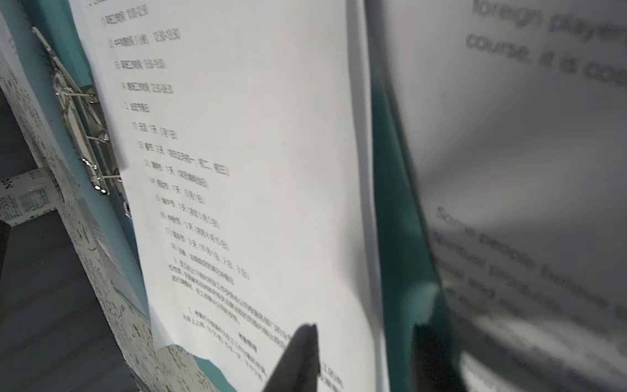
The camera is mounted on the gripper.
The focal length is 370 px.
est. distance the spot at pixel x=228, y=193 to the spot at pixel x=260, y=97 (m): 0.047
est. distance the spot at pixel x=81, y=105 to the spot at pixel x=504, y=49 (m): 0.232
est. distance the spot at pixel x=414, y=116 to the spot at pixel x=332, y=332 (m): 0.083
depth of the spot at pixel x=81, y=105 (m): 0.222
